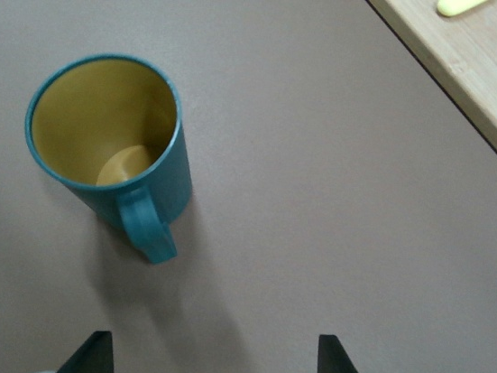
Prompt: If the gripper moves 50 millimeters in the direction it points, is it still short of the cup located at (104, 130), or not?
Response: yes

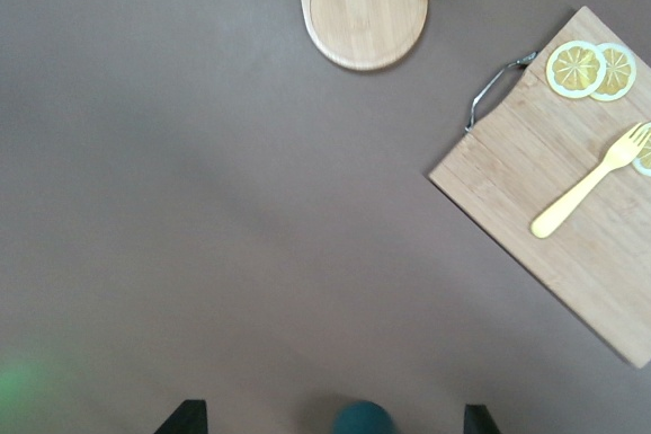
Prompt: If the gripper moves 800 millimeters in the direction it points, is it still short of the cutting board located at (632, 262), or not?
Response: no

